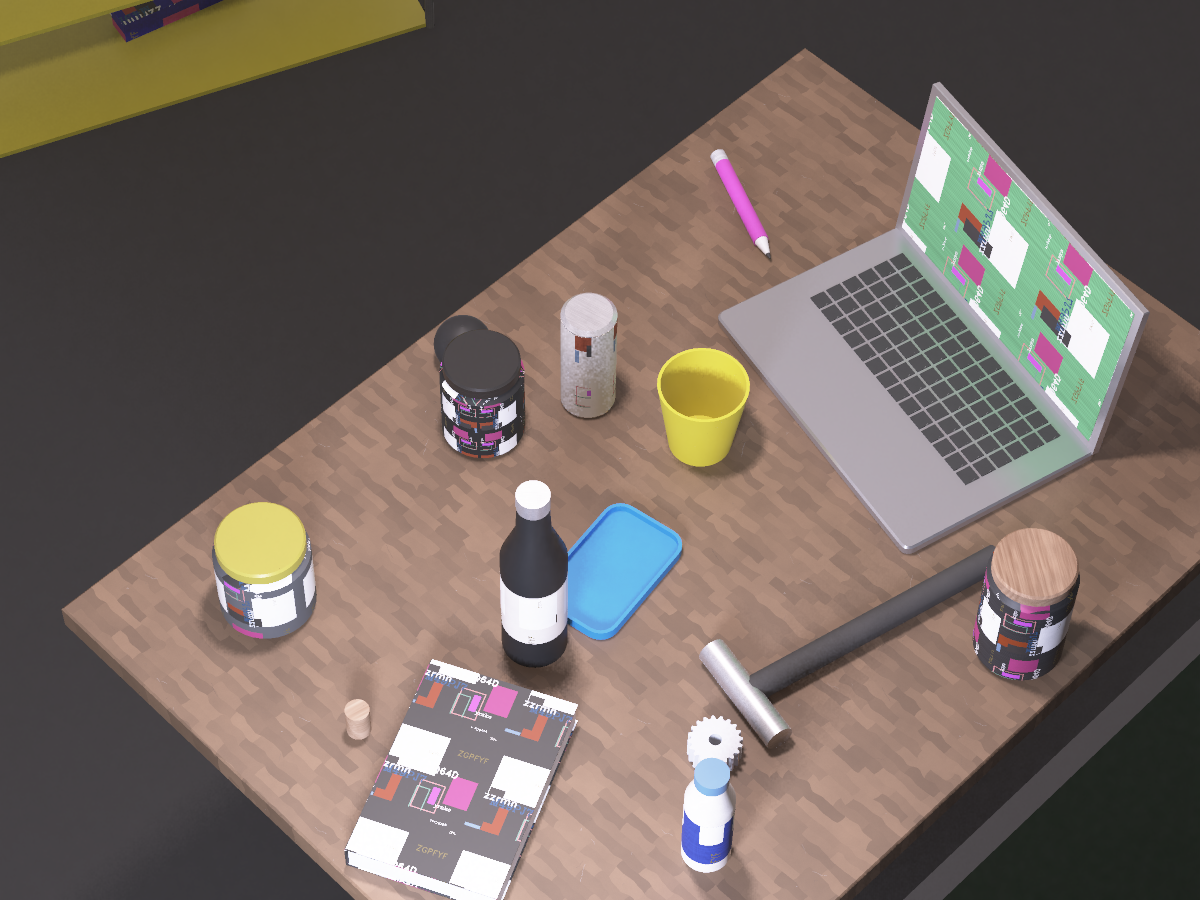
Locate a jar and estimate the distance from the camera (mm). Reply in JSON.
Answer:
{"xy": [482, 394], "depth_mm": 2804}

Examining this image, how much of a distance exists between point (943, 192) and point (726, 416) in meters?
0.336

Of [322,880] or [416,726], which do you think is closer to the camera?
[416,726]

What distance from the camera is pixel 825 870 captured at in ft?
8.642

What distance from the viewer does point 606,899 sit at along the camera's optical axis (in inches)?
102.97

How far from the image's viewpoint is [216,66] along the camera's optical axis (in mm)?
4120

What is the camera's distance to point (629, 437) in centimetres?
290.3

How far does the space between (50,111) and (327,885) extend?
1231mm

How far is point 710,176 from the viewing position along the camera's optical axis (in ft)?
10.162

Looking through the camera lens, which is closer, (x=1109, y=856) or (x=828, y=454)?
(x=1109, y=856)

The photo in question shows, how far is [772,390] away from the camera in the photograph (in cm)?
293.3

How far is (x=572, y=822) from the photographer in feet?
8.723

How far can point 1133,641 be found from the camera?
11.829 ft

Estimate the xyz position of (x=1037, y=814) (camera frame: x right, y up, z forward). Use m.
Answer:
(0.325, -0.271, 2.255)

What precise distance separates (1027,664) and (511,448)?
1.746 ft

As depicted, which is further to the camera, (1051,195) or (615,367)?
(1051,195)

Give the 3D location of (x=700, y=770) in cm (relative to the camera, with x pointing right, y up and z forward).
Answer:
(8.4, -26.8, 253.7)

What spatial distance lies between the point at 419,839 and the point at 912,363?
703mm

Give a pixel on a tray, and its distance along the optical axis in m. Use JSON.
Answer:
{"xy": [617, 568], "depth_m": 2.812}
